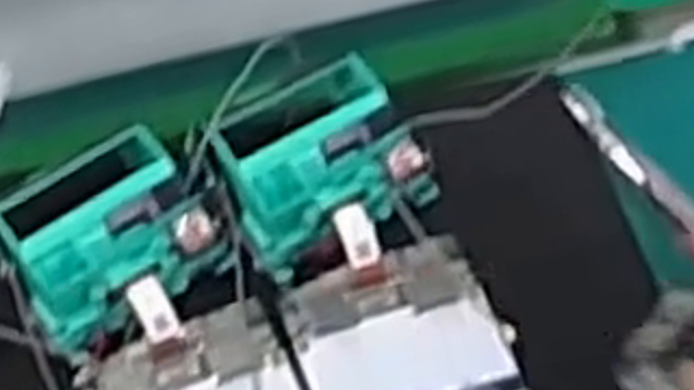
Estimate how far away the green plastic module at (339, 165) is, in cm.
52.0
